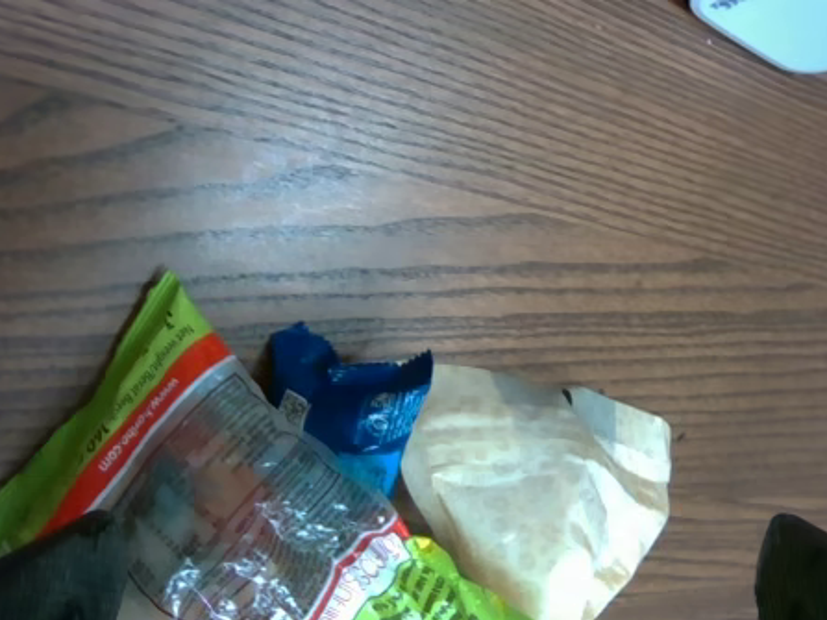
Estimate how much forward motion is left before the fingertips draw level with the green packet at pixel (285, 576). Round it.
0.05 metres

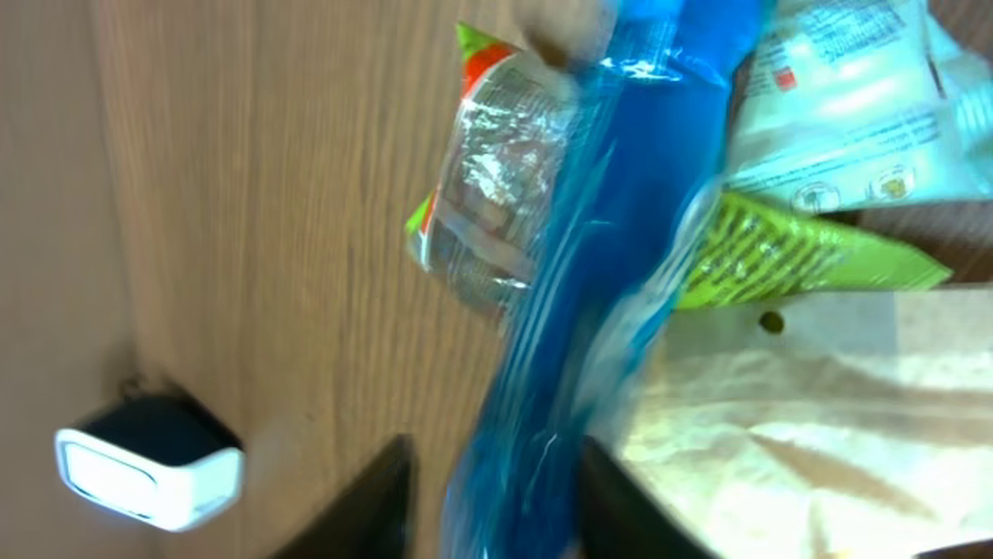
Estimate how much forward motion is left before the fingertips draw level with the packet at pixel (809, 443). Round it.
0.07 metres

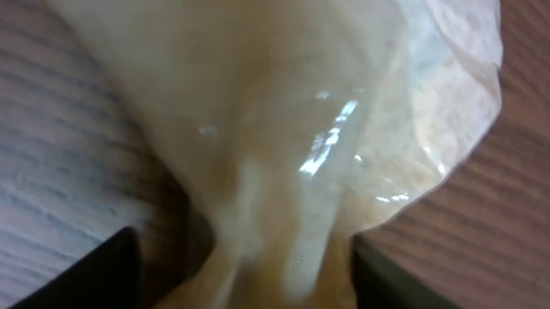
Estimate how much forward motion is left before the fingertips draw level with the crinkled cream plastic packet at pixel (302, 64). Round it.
0.03 metres

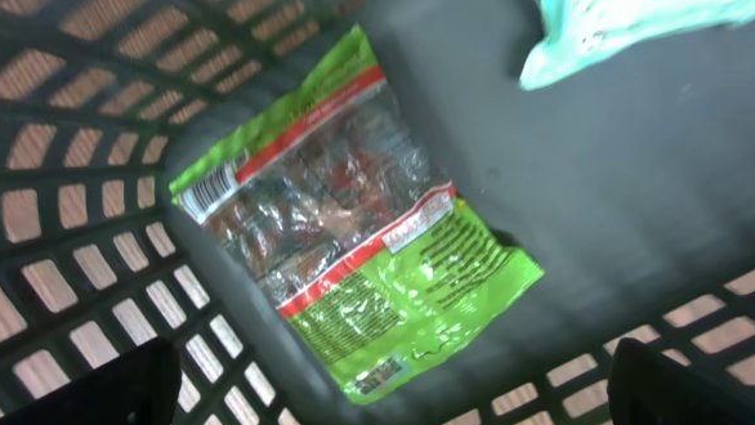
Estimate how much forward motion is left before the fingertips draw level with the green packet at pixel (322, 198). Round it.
0.13 metres

